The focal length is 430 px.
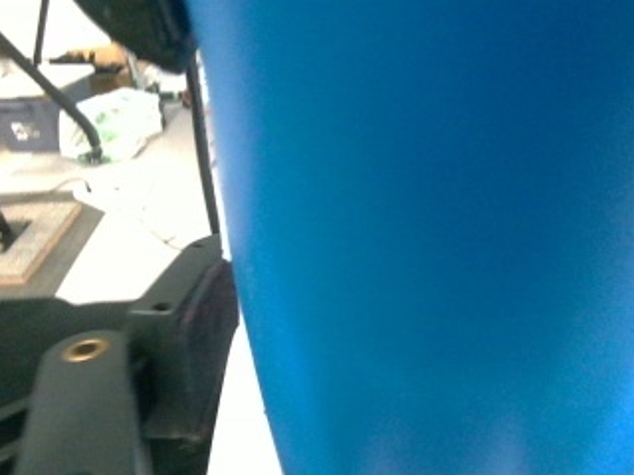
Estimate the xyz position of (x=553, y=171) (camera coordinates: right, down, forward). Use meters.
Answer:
(0.023, -0.006, 0.041)

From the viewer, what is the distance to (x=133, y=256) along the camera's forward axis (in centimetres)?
199.9

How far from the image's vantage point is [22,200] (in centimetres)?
247.9

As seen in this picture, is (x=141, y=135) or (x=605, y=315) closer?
(x=605, y=315)

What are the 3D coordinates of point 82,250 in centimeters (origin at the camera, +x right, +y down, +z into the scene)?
(-112.0, 6.2, 207.5)

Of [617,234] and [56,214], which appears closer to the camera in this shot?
[617,234]

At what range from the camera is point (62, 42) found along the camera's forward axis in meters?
4.155

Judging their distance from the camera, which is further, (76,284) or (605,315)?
(76,284)

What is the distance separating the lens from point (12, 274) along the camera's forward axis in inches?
73.93

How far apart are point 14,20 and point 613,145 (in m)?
4.912

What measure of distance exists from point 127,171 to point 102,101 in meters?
1.049

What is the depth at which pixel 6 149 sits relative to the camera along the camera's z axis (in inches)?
134.77

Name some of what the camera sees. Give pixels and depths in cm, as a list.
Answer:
- bottle (452, 246): 4.5 cm

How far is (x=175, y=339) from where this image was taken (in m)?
0.076

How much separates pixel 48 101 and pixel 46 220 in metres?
1.398

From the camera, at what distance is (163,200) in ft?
8.007

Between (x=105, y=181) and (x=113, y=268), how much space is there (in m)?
1.035

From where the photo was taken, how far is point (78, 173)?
2885mm
